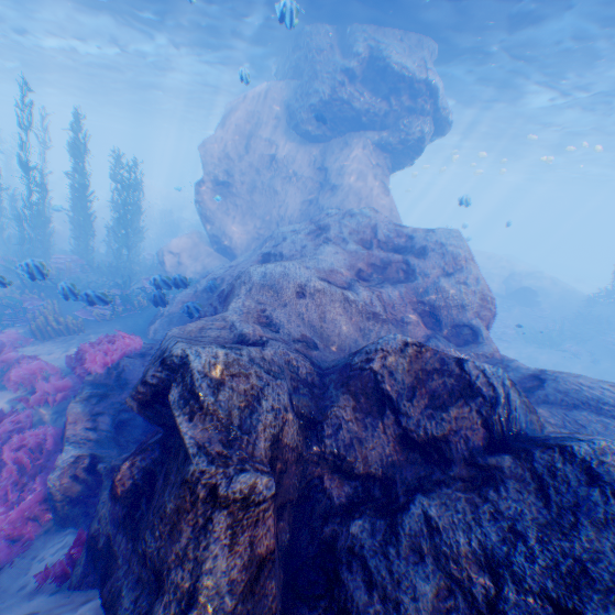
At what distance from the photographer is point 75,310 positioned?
13315mm

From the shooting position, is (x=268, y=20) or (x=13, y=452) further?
(x=268, y=20)

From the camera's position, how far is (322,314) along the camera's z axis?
7.04 meters

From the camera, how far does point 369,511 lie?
3.62 meters

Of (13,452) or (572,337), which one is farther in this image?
(572,337)

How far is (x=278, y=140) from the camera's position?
16.4 metres

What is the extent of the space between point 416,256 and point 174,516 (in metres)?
8.89

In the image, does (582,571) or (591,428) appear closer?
(582,571)

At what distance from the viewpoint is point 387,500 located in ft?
12.2

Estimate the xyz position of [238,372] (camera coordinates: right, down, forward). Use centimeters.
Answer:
(-80, 75, 401)

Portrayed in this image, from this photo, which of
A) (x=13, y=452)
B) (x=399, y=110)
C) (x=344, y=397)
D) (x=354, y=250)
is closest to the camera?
(x=344, y=397)

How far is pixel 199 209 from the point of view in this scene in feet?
53.8

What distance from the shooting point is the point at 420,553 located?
3.12 metres

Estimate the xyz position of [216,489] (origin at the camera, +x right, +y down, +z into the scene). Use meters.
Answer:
(-0.79, 1.57, 2.99)

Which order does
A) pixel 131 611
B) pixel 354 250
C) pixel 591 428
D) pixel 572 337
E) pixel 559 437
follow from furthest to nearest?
1. pixel 572 337
2. pixel 354 250
3. pixel 591 428
4. pixel 559 437
5. pixel 131 611

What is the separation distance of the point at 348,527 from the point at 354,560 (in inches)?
11.2

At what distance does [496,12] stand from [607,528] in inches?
643

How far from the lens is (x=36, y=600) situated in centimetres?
402

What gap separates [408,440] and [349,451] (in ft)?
2.31

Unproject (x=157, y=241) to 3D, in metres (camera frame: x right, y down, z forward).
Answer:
(-12.45, -5.45, 28.88)

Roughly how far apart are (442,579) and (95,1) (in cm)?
2296

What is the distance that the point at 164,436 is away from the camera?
4327 millimetres

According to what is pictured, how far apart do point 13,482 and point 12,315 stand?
28.3 ft
